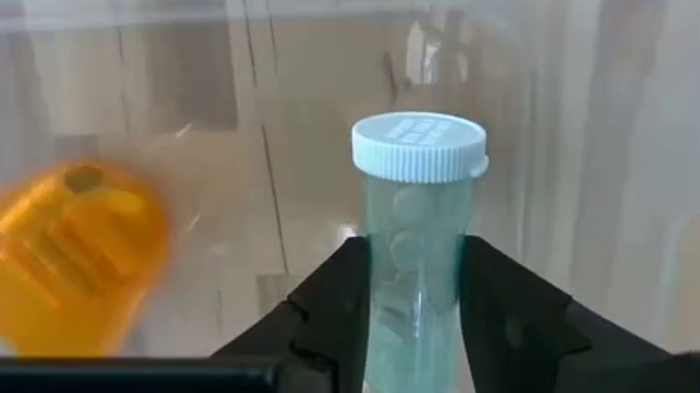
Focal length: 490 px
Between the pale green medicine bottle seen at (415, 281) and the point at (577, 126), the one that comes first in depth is the pale green medicine bottle seen at (415, 281).
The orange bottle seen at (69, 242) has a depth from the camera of 11cm.
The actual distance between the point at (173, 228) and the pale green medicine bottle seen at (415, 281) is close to 7cm.
